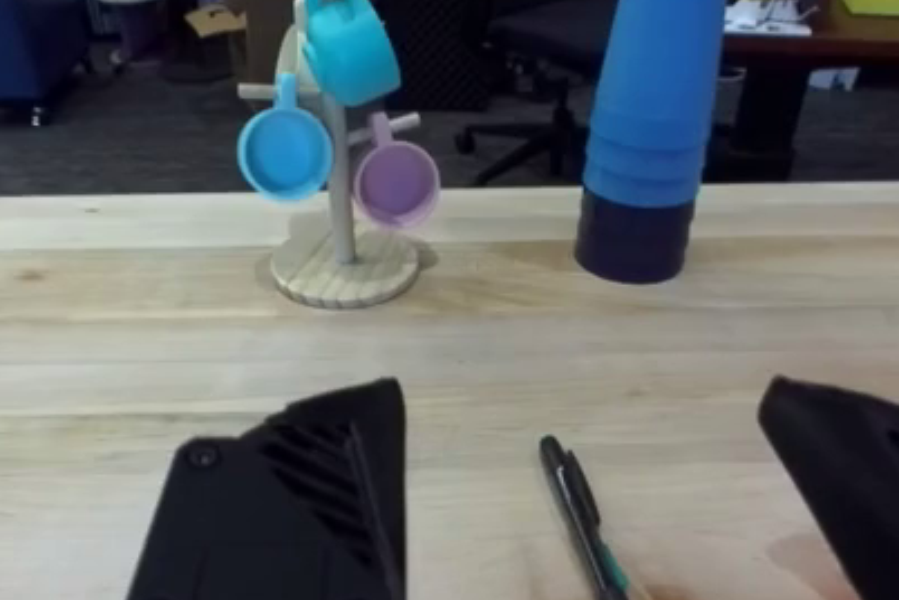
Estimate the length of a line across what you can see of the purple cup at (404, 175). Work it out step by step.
Actual size ≈ 5.4 cm
Edge pixels: (360, 163), (438, 184)
Size in pixels = sqrt((438 - 360)^2 + (184 - 163)^2) = 81 px
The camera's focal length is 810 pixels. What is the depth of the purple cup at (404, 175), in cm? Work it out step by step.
Distance = focal length * actual size / size in pixels = 810 * 5.4 / 81 = 54.0 cm
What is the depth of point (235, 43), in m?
3.212
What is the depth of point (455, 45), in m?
3.085
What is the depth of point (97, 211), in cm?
64.4
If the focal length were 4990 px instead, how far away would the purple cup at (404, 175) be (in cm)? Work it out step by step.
Distance = focal length * actual size / size in pixels = 4990 * 5.4 / 81 = 332.7 cm
